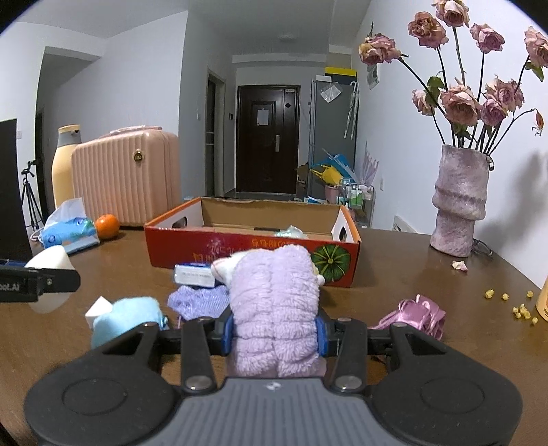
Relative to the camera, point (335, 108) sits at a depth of 8.6ft.
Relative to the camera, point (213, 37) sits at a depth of 8.9ft.
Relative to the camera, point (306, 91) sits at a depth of 13.2ft.
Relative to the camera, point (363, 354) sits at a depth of 0.2ft.
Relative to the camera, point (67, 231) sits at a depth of 1.3ft.
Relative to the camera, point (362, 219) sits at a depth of 6.7ft.
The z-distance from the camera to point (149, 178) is 1.7ft.
